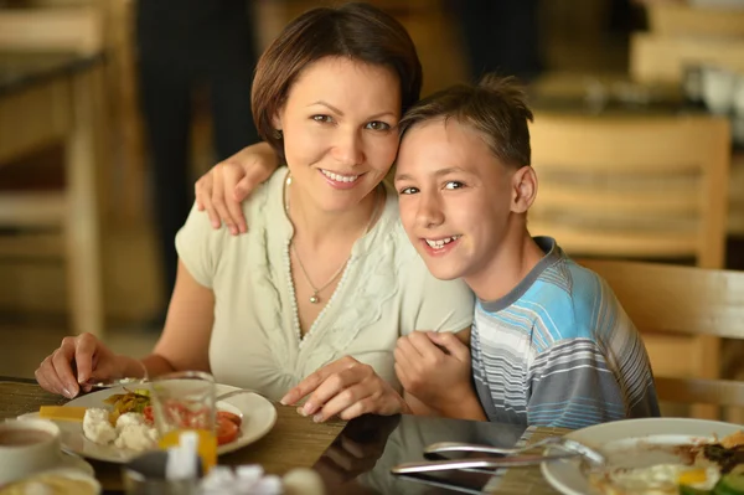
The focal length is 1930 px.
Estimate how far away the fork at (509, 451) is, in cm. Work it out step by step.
Opposite edges: (423, 449), (603, 456)
True size across the view ~ 16.3 cm
Size in the image = sqrt((603 - 423)**2 + (456 - 449)**2) = 180 px
Depth = focal length * true size / size in the image = 1930 * 16.3 / 180 = 174.8 cm
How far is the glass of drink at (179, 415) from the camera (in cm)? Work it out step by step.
Opposite edges: (199, 371), (204, 472)
True size across the view ~ 8.9 cm
Size in the image = sqrt((204 - 199)**2 + (472 - 371)**2) = 101 px
Depth = focal length * true size / size in the image = 1930 * 8.9 / 101 = 170.1 cm
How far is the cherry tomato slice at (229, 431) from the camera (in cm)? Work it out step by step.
Opposite edges: (222, 417), (222, 445)
True size across the view ~ 2.6 cm
Size in the image = 445 - 417 = 28 px
Depth = focal length * true size / size in the image = 1930 * 2.6 / 28 = 179.2 cm
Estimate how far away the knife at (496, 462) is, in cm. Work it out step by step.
Opposite edges: (391, 469), (578, 456)
True size across the view ~ 16.7 cm
Size in the image = sqrt((578 - 391)**2 + (469 - 456)**2) = 187 px
Depth = focal length * true size / size in the image = 1930 * 16.7 / 187 = 172.4 cm
